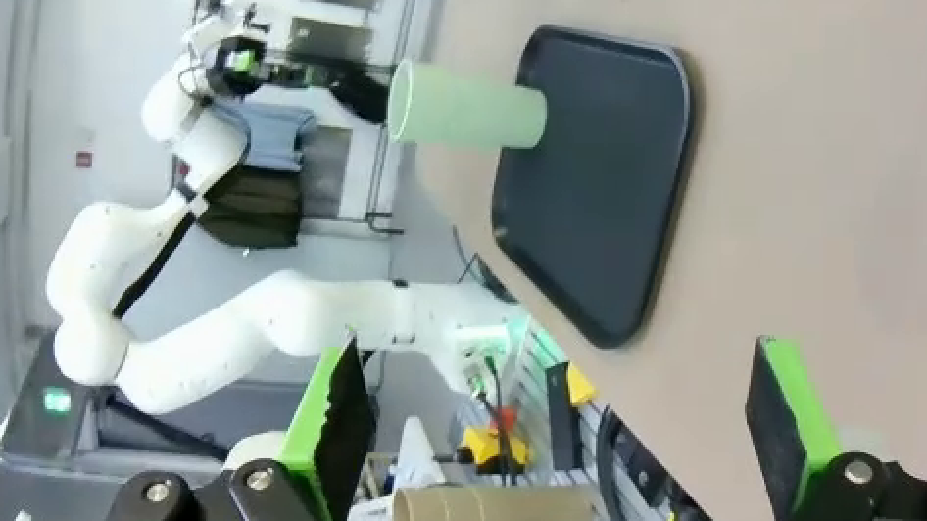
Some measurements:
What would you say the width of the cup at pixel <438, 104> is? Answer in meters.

0.071 meters

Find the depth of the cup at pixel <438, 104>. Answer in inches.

27.6 inches

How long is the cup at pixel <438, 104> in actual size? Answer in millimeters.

170 millimeters

